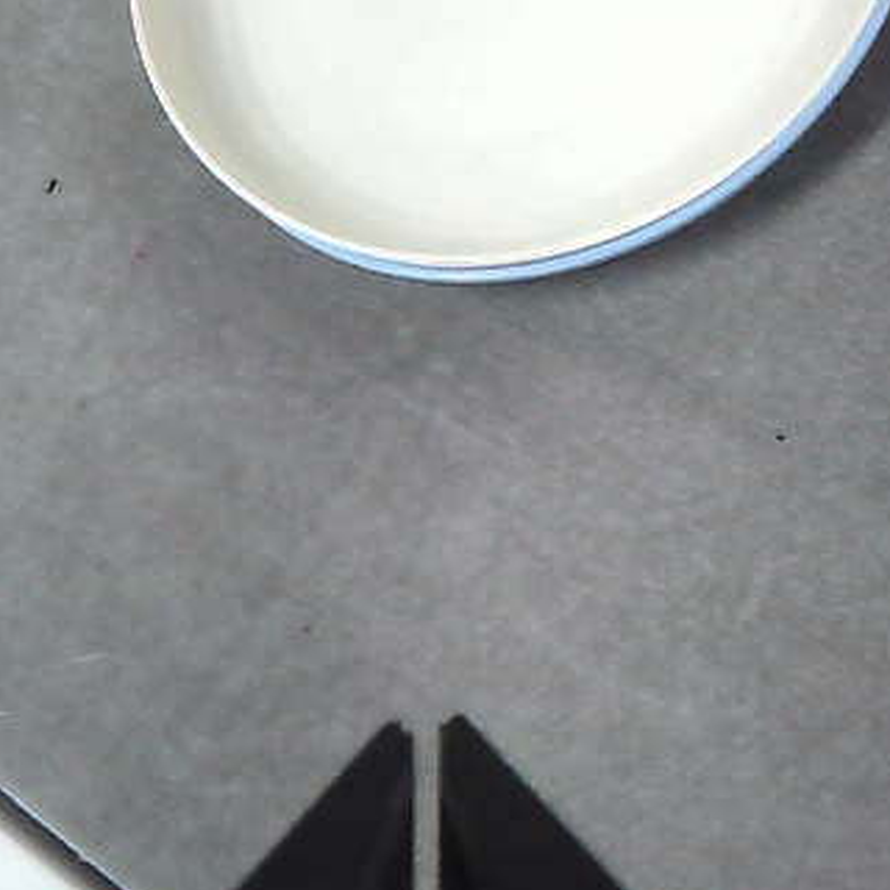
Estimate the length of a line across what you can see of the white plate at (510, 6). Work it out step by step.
Actual span ≈ 19.1 cm
Opposite edges: (137, 40), (874, 40)
Span in the image = 874 - 137 = 737 px
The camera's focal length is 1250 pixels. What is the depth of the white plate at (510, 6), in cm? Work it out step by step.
Distance = focal length · actual span / span in the image = 1250 · 19.1 / 737 = 32.4 cm
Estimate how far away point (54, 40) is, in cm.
40.5
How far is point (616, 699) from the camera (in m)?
0.29
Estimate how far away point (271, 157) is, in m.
0.35
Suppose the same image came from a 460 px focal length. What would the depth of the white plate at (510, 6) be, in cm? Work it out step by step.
Distance = focal length · actual span / span in the image = 460 · 19.1 / 737 = 11.9 cm
